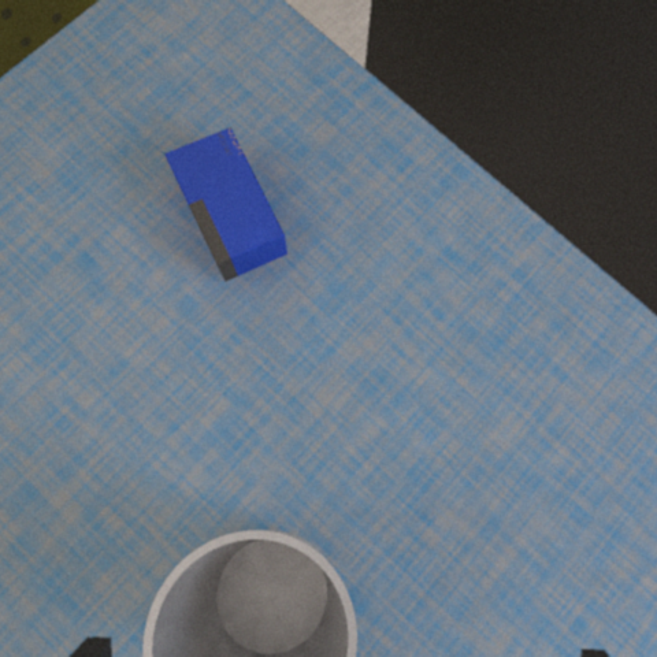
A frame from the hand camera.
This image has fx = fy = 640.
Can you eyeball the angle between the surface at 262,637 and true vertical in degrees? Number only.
90
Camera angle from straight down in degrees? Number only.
13
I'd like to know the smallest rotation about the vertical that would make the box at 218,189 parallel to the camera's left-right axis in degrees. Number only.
64
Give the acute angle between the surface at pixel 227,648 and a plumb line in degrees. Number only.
4
